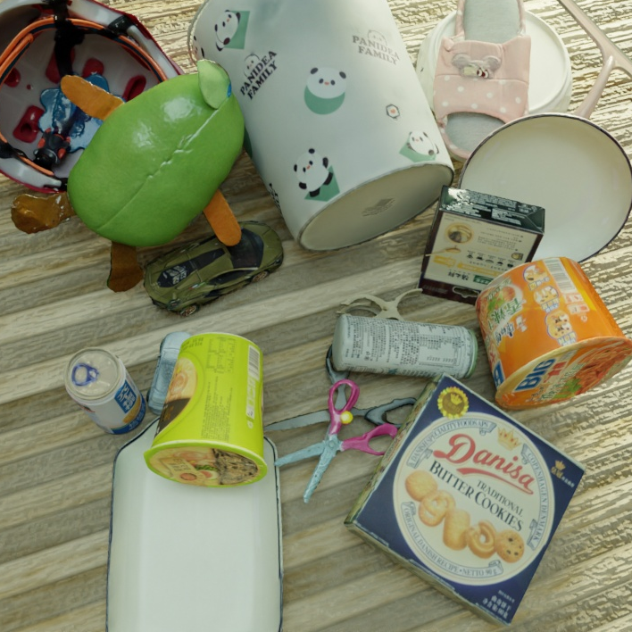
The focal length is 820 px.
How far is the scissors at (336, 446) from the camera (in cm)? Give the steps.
Edges: (305, 503), (390, 423)
Real span parallel to the image plane ≈ 11.7 cm
Apparent span = √((390 − 305)² + (503 − 423)²) = 117 px
Distance = focal length × real span / apparent span = 820 × 11.7 / 117 = 82.0 cm
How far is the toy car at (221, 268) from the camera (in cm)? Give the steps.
Edges: (150, 297), (278, 235)
Real span parallel to the image plane ≈ 15.5 cm
Apparent span = √((278 − 150)² + (297 − 235)²) = 142 px
Distance = focal length × real span / apparent span = 820 × 15.5 / 142 = 89.5 cm
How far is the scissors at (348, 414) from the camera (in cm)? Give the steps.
Edges: (329, 349), (304, 502)
Real span parallel to the image plane ≈ 16.0 cm
Apparent span = √((329 − 304)² + (502 − 349)²) = 155 px
Distance = focal length × real span / apparent span = 820 × 16.0 / 155 = 84.6 cm
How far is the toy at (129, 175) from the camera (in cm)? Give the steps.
Edges: (14, 222), (239, 222)
Real span parallel to the image plane ≈ 22.1 cm
Apparent span = 239 − 14 = 225 px
Distance = focal length × real span / apparent span = 820 × 22.1 / 225 = 80.5 cm
